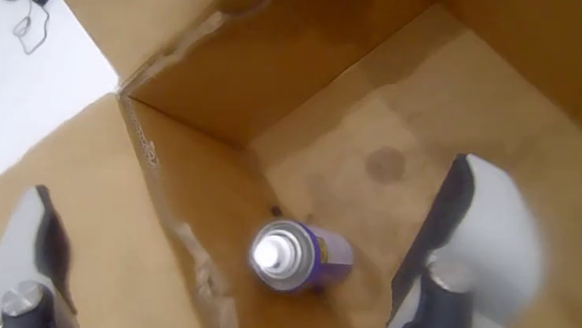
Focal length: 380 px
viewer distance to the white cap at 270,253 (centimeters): 22.5
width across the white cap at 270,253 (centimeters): 2.6
